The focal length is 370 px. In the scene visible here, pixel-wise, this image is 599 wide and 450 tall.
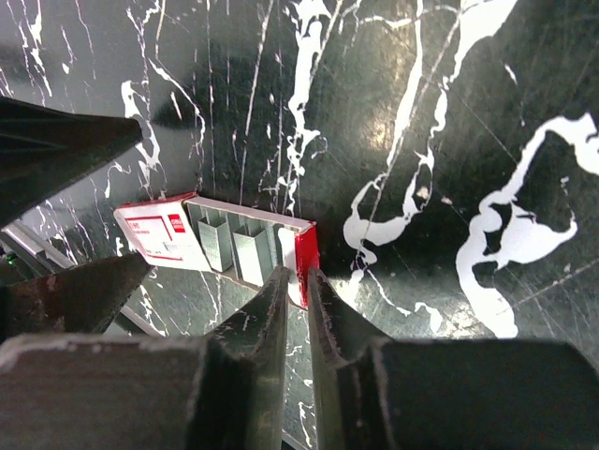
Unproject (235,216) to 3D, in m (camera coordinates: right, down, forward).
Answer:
(-0.030, -0.006, 0.161)

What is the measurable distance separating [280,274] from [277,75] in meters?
0.072

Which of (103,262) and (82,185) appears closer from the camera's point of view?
(103,262)

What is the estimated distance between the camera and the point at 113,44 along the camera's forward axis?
0.543 feet

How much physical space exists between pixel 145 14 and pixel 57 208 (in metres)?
0.229

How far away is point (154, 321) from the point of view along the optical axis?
0.962ft

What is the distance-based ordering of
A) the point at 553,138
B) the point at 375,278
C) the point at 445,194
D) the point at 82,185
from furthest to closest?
the point at 82,185, the point at 375,278, the point at 445,194, the point at 553,138

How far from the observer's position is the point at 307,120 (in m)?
0.124

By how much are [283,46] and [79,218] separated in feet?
0.817

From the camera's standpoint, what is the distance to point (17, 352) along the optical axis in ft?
0.111

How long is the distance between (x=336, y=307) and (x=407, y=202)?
0.041 m

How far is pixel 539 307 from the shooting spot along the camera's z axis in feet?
0.346

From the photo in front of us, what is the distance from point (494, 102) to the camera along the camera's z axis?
8.9cm

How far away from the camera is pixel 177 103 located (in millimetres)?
158

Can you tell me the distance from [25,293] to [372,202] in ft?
0.652

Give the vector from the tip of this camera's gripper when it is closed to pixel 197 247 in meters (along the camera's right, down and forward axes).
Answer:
(-0.049, -0.011, 0.028)

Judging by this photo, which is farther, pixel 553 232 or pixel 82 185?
pixel 82 185

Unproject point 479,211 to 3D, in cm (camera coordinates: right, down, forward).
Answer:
(5.0, -0.5, 10.3)

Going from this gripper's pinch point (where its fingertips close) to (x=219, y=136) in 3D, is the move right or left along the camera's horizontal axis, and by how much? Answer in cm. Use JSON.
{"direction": "left", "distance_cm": 3.3}

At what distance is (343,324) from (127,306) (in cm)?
28.1

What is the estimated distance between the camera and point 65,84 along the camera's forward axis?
0.208 metres

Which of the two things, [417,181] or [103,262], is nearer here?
[417,181]

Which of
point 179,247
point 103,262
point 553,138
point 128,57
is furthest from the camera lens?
point 103,262

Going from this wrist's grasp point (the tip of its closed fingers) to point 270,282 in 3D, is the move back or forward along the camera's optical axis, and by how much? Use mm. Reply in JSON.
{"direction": "back", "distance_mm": 20}

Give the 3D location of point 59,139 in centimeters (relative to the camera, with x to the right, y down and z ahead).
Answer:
(-9.5, -3.5, 14.2)

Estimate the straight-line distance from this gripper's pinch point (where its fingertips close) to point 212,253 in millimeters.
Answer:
48

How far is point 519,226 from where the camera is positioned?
3.89 inches
